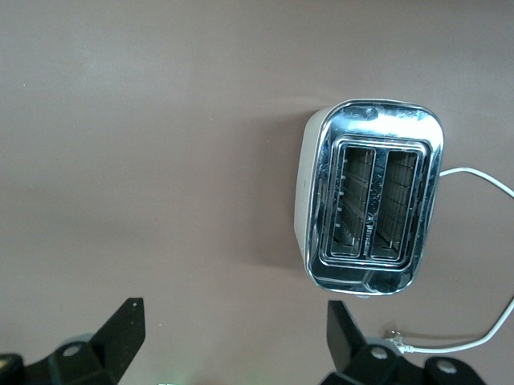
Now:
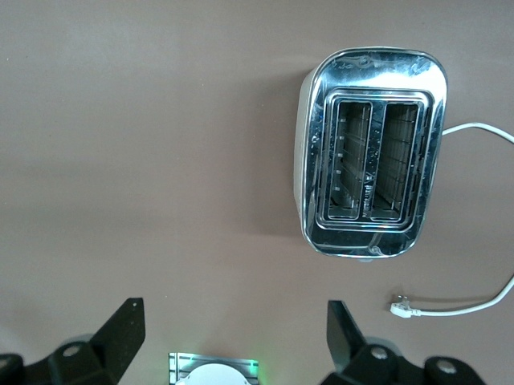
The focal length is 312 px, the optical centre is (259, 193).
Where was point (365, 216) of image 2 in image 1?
[365, 254]
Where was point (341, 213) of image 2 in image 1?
[343, 250]
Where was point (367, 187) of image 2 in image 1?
[368, 227]
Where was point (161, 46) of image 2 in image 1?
[175, 81]
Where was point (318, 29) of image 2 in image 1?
[323, 74]
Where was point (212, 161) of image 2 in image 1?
[216, 192]
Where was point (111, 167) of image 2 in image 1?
[115, 192]
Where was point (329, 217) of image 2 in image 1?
[332, 254]
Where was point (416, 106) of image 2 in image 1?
[415, 154]
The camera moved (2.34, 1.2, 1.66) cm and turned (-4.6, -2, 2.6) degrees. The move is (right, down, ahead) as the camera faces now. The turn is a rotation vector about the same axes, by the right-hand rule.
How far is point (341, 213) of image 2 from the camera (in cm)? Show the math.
Match in image 1: (343, 250)
Lens distortion: small
With the camera's turn undone = (343, 250) rotated by (4.6, 2, -2.6) degrees = (356, 221)
Parallax in x = 356 - 341 = 15 px
Pixels from centre = 356 - 259 = 97 px
Depth = (focal length * move right - pixels from centre * move ahead) / parallax = (312 * 2.34 - 97 * 1.66) / 15 = (730.08 - 161.02) / 15 = 569.06 / 15 = 37.9 cm
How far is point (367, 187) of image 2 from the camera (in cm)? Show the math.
Match in image 1: (368, 227)
Lens distortion: small
With the camera's turn undone = (368, 227) rotated by (4.6, 2, -2.6) degrees = (381, 197)
Parallax in x = 381 - 367 = 14 px
Pixels from centre = 381 - 259 = 122 px
Depth = (focal length * move right - pixels from centre * move ahead) / parallax = (312 * 2.34 - 122 * 1.66) / 14 = (730.08 - 202.52) / 14 = 527.56 / 14 = 37.7 cm
